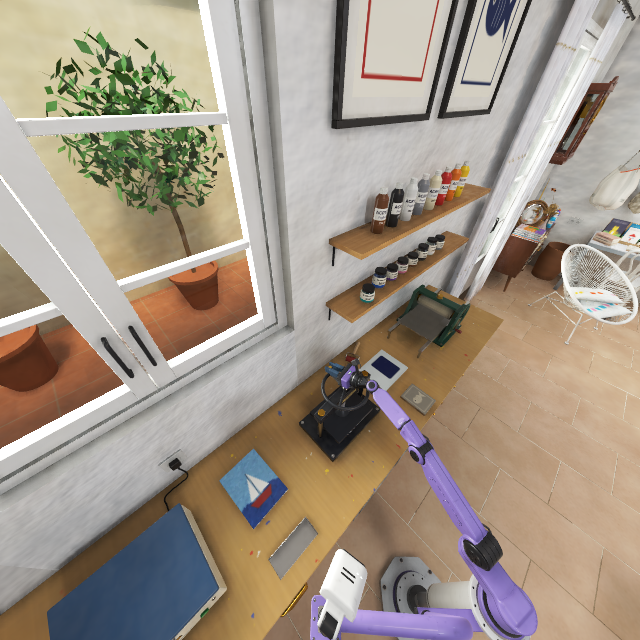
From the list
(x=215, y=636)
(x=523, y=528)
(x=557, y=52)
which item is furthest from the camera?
(x=523, y=528)

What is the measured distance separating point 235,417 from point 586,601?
7.377 feet

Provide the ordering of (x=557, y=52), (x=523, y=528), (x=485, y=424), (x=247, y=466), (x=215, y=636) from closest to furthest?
(x=215, y=636), (x=247, y=466), (x=557, y=52), (x=523, y=528), (x=485, y=424)

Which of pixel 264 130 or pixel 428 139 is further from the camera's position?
pixel 428 139

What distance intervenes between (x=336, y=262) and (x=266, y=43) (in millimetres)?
687

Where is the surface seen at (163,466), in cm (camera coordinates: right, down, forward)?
(-61.0, 57.1, 98.8)

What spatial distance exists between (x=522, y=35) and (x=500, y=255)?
8.842 ft

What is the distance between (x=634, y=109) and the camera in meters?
2.866

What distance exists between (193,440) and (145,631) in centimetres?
50.6

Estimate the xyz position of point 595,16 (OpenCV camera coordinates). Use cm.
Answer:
(192.8, -212.4, 177.4)

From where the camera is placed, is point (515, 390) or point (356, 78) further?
point (515, 390)

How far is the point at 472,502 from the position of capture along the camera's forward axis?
1.779 metres

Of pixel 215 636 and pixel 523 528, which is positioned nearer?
pixel 215 636

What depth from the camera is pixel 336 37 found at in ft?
2.053

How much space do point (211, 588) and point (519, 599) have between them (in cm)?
88.9

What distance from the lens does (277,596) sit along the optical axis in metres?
0.852

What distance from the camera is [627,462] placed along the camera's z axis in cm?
199.7

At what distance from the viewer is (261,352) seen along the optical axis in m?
1.069

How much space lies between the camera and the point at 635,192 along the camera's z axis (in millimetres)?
3122

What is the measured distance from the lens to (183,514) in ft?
2.956

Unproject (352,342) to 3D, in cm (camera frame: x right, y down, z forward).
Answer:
(21.8, 15.1, 170.2)

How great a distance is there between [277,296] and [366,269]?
54.0 centimetres

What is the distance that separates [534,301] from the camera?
11.484 feet
